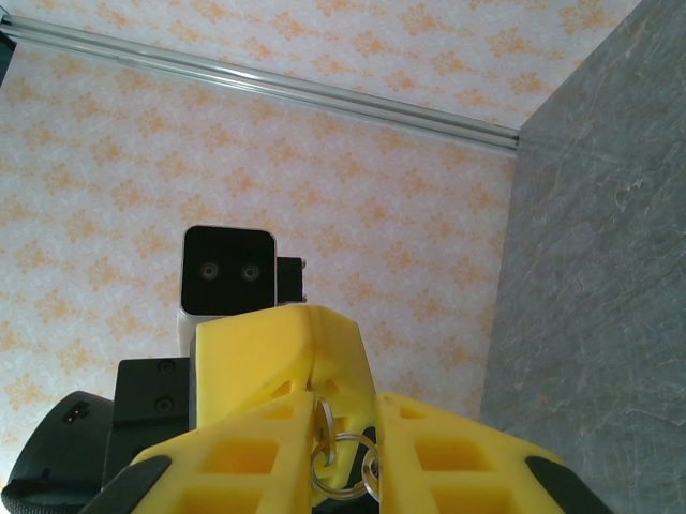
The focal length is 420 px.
direct distance pixel (610, 424)–pixel (219, 167) (centimeters) ... 67.9
d(pixel (585, 255), pixel (214, 159)) (centimeters) ... 61.2
viewer distance to pixel (214, 159) (centimeters) ... 75.9
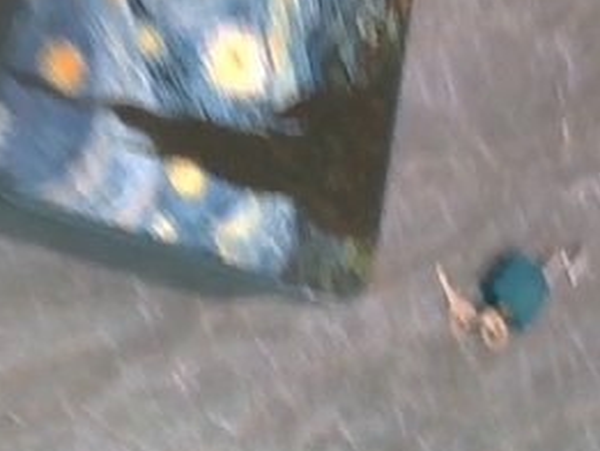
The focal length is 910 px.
direct distance pixel (203, 153)–pixel (12, 123) (centimeters) ... 5.6
d(pixel (249, 120), pixel (525, 316)) (centimeters) ... 19.1
viewer distance to pixel (134, 348) (centimeters) ... 32.1
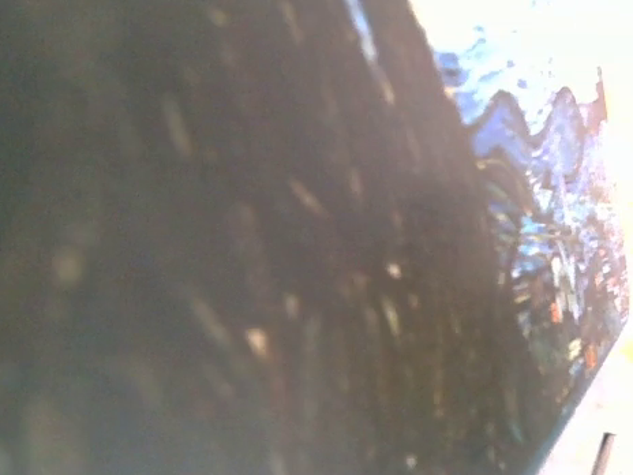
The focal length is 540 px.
direct distance pixel (576, 471)–pixel (613, 26) (centimeters) ... 45.7
d(pixel (630, 34), pixel (622, 169)) (centimeters) ... 14.1
viewer distance to pixel (595, 460) (centimeters) ... 50.8
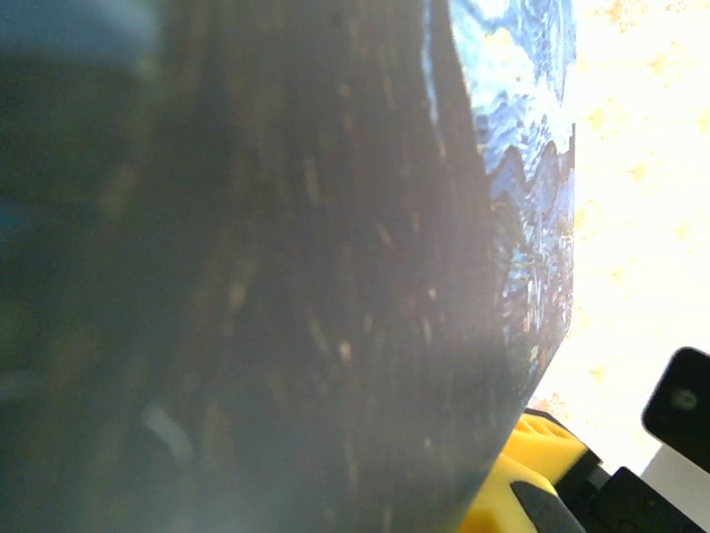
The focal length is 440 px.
direct distance pixel (591, 259)–pixel (668, 235) (centimeters) ... 9.5
d(pixel (629, 430), pixel (698, 381)) (centimeters) ... 52.0
viewer distance to pixel (629, 430) (centimeters) ... 60.1
